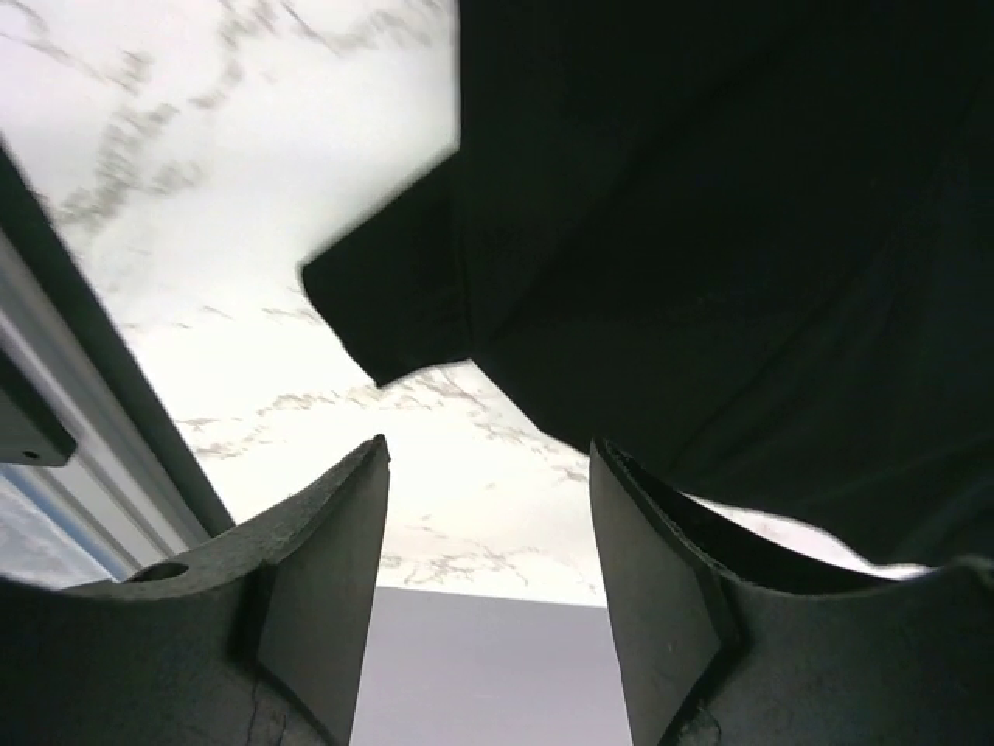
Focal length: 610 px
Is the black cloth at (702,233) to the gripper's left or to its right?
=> Easy: right.
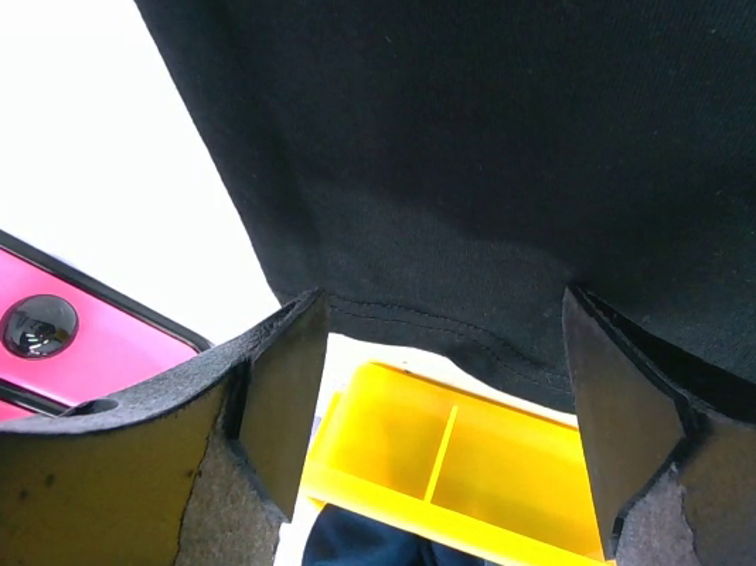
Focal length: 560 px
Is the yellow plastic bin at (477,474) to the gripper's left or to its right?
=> Easy: right.
